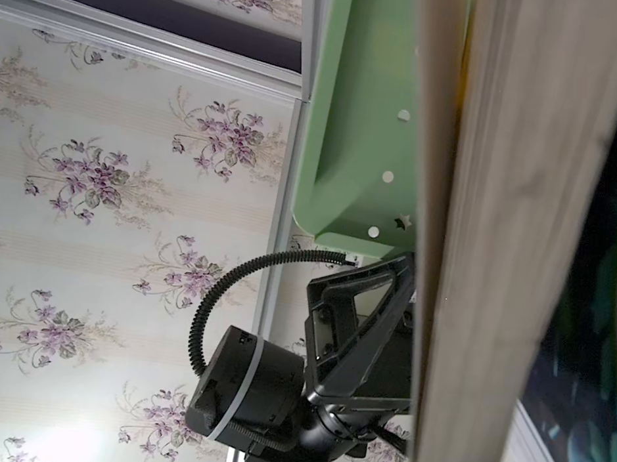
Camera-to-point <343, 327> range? Roughly 25.8 centimetres.
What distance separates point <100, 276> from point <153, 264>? Roughly 7.5 centimetres.
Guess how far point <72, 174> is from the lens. Roughly 80.0 centimetres.
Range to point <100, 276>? Roughly 80.8 centimetres.
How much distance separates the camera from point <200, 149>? Roughly 79.9 centimetres.
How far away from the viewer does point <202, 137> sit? Roughly 79.7 centimetres.
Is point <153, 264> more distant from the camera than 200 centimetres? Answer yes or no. No.
